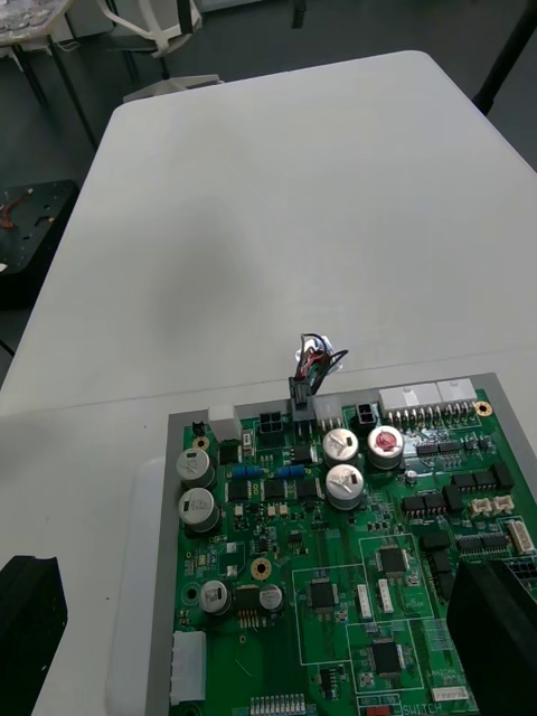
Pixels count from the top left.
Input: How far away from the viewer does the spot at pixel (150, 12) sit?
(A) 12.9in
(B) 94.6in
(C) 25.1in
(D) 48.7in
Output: (B) 94.6in
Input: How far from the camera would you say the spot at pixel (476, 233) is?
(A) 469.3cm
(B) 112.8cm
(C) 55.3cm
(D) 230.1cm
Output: (C) 55.3cm
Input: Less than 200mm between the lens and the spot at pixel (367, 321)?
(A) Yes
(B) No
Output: (B) No
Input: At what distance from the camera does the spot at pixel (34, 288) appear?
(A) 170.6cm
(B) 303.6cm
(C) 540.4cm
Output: (A) 170.6cm
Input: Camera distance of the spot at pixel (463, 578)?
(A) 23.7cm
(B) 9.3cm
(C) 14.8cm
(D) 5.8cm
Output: (B) 9.3cm
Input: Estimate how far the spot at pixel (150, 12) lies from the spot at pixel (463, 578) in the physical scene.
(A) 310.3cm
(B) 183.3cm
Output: (A) 310.3cm
